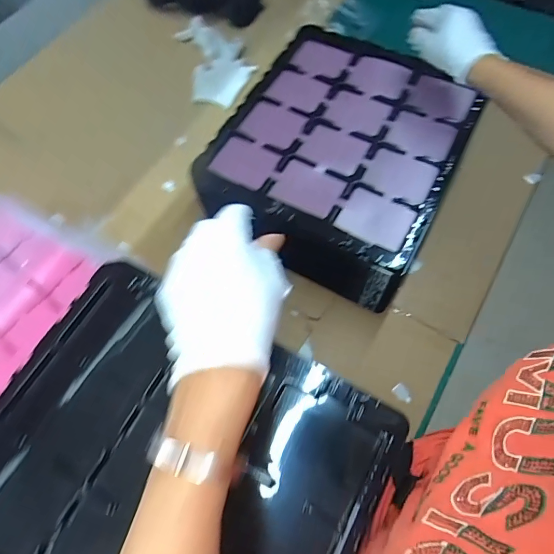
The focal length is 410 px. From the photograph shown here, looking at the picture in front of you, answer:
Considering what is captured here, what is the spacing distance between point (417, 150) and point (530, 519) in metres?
0.486

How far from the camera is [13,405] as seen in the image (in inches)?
14.65

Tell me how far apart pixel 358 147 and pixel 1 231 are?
55.5cm

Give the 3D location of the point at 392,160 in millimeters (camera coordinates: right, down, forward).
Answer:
(165, -167, 579)

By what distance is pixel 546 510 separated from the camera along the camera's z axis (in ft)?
0.661

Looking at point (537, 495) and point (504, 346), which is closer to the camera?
point (537, 495)

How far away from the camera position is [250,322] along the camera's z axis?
0.893 feet

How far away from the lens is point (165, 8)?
885mm

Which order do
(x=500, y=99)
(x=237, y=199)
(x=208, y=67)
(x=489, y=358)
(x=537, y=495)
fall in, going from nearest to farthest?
(x=537, y=495), (x=500, y=99), (x=237, y=199), (x=489, y=358), (x=208, y=67)

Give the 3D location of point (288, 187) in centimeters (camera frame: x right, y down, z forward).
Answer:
(1.6, -12.5, 56.7)

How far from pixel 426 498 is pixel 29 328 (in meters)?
0.552

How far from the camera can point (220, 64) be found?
832 mm

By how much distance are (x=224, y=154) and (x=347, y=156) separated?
17.8 cm

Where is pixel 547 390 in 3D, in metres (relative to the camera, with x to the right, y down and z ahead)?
(0.171, 0.072, 0.258)

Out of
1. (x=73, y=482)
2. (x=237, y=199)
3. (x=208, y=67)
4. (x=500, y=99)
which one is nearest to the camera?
(x=73, y=482)

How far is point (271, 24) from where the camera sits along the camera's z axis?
2.912 feet

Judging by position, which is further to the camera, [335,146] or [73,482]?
[335,146]

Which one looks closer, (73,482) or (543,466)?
(543,466)

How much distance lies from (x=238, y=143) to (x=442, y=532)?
53.3 cm

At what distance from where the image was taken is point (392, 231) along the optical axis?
0.536 meters

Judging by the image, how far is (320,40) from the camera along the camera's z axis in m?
0.664

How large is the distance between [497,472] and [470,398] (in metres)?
0.424

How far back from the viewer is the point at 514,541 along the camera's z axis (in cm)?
19.7
